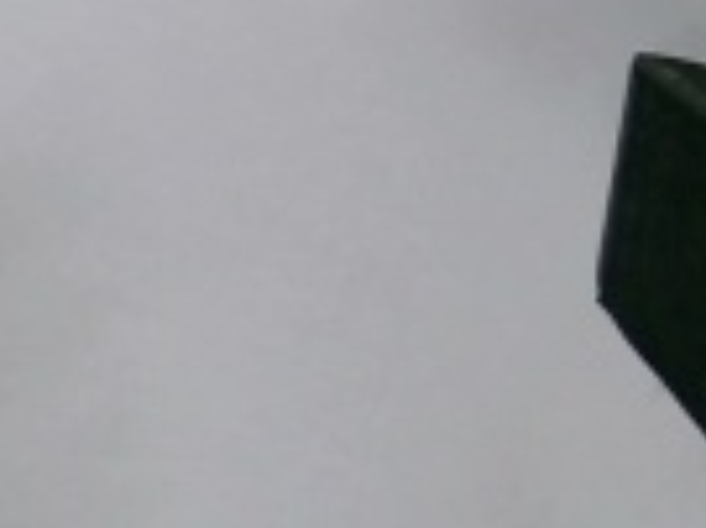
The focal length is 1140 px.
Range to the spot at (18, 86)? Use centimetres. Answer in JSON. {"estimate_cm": 22.8}
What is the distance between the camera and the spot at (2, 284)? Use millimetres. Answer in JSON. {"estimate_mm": 203}
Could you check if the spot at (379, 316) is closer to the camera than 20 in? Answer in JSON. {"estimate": true}
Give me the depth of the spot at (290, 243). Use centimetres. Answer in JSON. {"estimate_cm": 24.5}
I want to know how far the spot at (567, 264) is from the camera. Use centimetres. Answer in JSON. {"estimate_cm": 28.7}
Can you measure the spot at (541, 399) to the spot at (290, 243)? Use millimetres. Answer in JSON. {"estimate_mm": 65}
